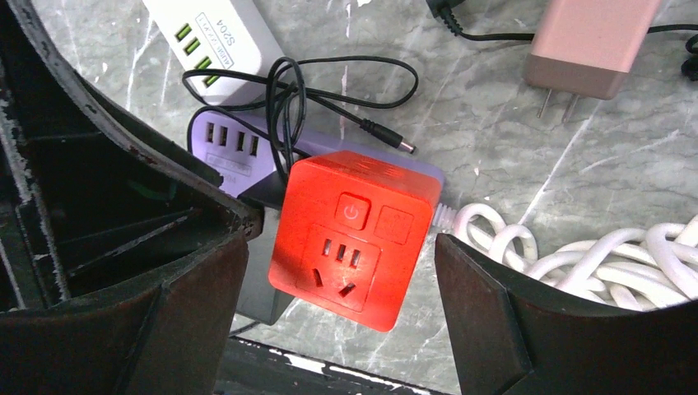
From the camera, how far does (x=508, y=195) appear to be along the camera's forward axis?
8.18 inches

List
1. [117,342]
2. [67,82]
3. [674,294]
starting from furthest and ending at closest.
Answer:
[674,294]
[67,82]
[117,342]

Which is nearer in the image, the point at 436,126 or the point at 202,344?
the point at 202,344

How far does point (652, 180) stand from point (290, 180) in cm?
18.6

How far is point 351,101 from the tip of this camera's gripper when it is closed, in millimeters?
99

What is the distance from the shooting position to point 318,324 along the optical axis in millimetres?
272

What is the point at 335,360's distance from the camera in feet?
0.903

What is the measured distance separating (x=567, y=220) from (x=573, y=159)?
0.115ft

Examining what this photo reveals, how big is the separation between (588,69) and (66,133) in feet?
0.646

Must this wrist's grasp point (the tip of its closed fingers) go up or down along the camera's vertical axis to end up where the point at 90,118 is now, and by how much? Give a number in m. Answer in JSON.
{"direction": "up", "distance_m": 0.040}

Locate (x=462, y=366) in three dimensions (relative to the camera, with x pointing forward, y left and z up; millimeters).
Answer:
(112, -34, -54)

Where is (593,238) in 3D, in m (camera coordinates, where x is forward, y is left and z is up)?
(0.201, -0.135, -0.024)

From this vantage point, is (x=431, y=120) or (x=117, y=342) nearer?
(x=117, y=342)

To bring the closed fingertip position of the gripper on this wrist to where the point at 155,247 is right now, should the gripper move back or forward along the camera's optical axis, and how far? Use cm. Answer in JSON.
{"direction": "back", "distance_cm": 1.8}

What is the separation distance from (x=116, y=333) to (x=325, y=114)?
17.9 cm

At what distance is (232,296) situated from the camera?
0.433 ft

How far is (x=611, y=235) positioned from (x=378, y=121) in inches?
5.43

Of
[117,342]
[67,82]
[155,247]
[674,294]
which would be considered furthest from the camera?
[674,294]

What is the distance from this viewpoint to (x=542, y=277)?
17.9cm

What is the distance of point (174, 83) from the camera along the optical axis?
0.834 feet

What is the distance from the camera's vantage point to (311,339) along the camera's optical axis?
27.7 cm

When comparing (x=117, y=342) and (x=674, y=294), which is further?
(x=674, y=294)

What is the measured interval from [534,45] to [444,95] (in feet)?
0.172

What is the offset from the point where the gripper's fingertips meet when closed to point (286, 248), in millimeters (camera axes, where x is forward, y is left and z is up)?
(2, 24, -4)

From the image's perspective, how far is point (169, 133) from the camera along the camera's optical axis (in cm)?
26.6

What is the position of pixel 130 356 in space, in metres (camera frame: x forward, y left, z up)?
(0.073, 0.046, -0.033)

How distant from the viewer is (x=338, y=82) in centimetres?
22.0
